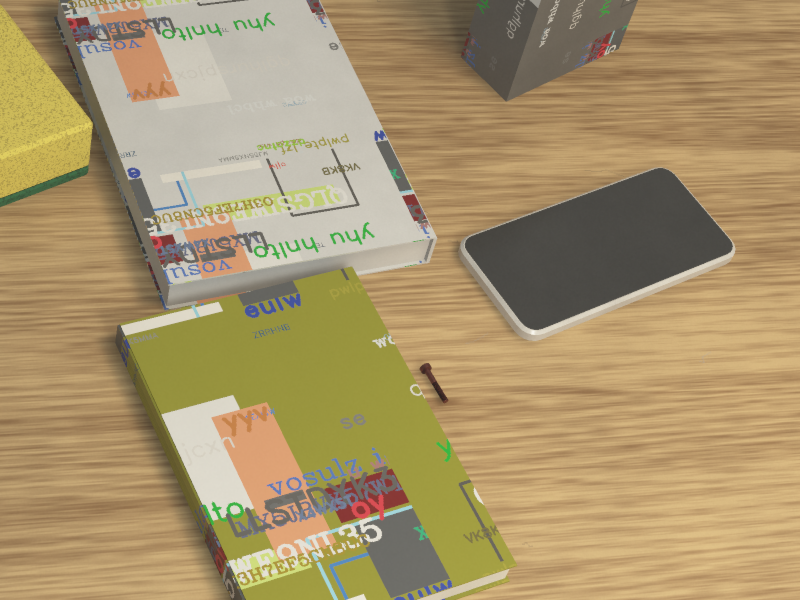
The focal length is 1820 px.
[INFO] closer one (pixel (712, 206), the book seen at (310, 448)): book seen at (310, 448)
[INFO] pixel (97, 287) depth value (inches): 35.0
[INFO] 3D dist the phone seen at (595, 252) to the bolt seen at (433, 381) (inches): 5.1
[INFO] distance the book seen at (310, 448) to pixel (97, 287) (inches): 5.5
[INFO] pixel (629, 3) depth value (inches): 40.9
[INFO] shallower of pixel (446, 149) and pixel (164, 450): pixel (164, 450)
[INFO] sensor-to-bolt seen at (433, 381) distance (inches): 35.0
